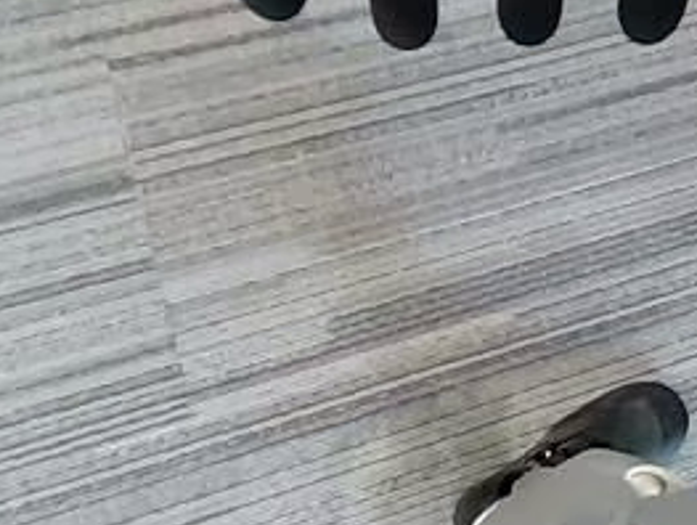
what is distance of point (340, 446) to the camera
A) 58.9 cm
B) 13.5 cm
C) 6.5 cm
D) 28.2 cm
A)
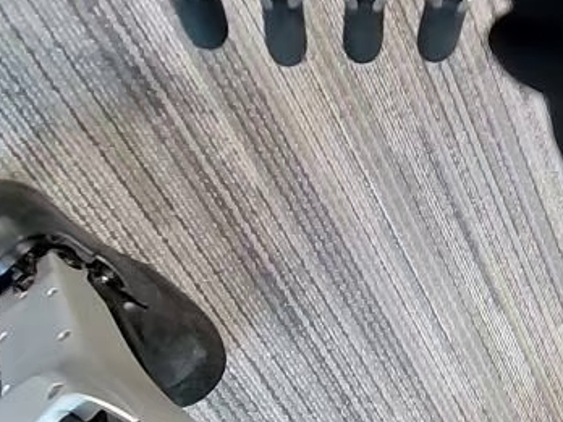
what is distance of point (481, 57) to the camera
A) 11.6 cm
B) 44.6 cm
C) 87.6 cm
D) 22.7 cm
B)
